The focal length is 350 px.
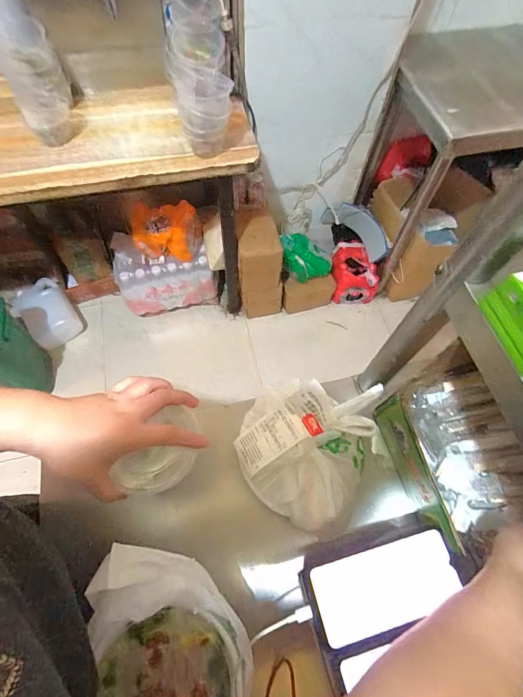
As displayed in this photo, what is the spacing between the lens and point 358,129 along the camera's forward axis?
1.044 m

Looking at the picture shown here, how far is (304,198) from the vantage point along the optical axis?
48.92 inches

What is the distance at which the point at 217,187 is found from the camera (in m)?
1.225

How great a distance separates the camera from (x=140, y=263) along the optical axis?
124.0 centimetres

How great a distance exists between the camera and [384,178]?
4.417 feet

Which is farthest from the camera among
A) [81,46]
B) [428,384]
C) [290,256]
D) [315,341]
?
[315,341]

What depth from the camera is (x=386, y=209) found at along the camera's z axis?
1.430 metres

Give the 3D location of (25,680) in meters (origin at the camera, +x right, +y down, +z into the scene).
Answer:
(-0.147, 0.206, 0.218)

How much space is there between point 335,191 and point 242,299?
503 mm

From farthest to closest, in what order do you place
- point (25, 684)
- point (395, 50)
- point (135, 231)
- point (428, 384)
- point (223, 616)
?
point (135, 231)
point (395, 50)
point (428, 384)
point (223, 616)
point (25, 684)

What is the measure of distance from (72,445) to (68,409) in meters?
0.037

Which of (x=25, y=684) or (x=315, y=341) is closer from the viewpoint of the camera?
(x=25, y=684)

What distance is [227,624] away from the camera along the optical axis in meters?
0.382

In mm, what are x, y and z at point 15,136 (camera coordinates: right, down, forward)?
(-557, -481, 794)

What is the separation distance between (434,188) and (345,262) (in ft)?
1.258

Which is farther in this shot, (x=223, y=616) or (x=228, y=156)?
(x=228, y=156)

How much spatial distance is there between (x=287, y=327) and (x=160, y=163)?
0.846 m

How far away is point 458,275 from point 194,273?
42.05 inches

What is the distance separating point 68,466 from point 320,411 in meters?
0.272

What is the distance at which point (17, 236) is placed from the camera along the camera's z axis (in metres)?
1.330

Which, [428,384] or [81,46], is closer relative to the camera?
[428,384]

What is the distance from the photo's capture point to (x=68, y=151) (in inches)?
31.75

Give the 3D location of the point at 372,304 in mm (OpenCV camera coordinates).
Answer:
(454, -181, 1433)
